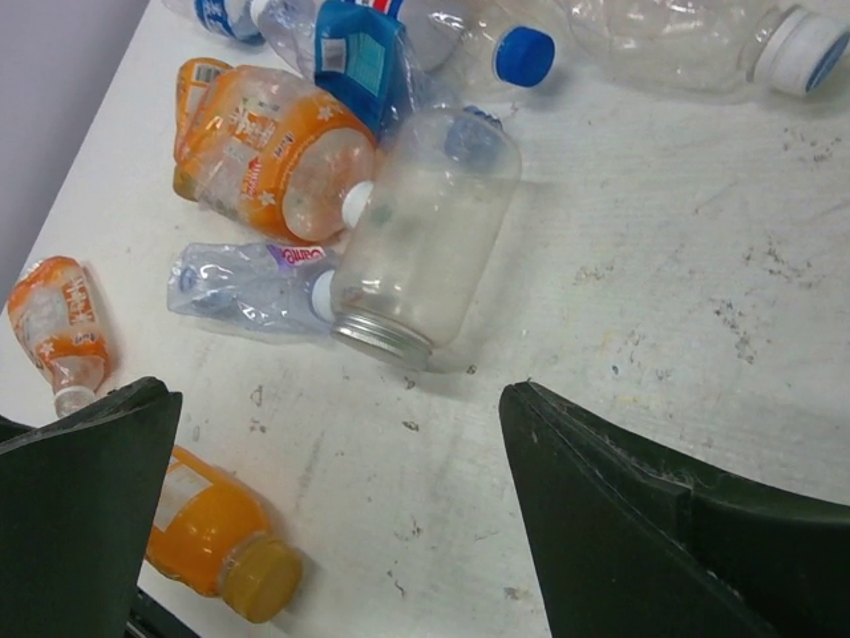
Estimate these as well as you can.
Would it be wrong to say the gripper is to the right of the small orange bottle at (214,550) in the wrist camera image? Answer: no
From the camera's spot, on which side of the small orange bottle at (214,550) should I tell someone to look for the silver cap at (383,339), right or left? Answer: right
